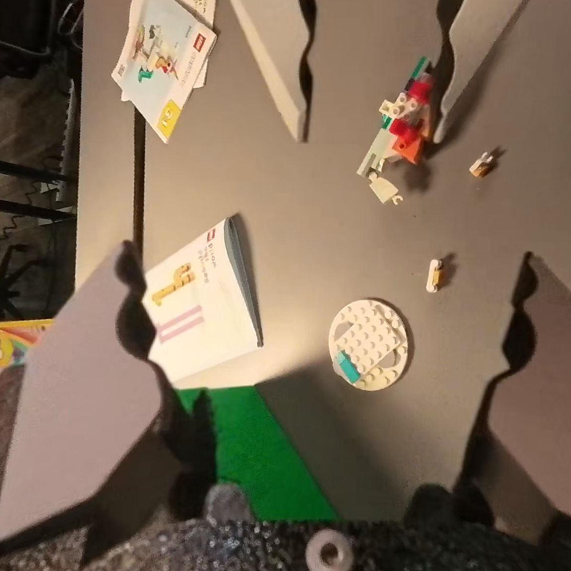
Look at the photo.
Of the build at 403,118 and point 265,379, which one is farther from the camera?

Point 265,379

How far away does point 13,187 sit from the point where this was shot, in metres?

3.084 m

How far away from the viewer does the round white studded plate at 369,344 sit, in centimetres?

27.2 cm

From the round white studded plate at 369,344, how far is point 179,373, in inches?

9.1 in

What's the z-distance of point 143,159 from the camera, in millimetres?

513 mm

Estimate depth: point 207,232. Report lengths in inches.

15.4 in

